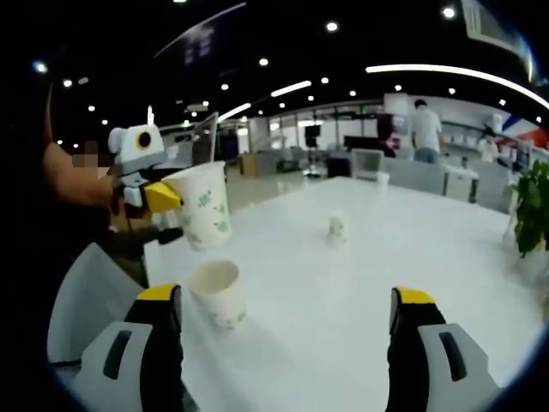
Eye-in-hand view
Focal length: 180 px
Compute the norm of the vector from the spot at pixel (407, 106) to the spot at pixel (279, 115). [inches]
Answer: 163.3
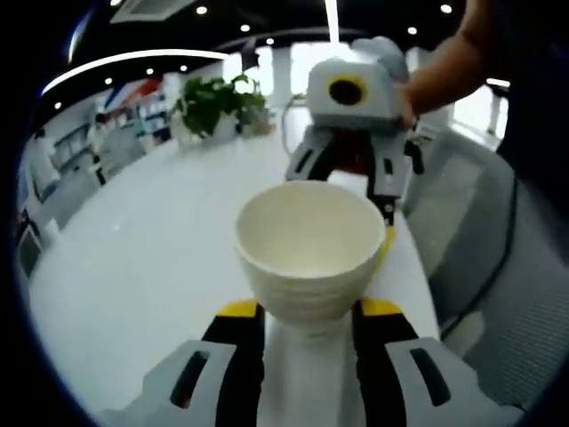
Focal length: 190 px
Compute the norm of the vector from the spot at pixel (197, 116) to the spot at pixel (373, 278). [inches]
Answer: 28.6
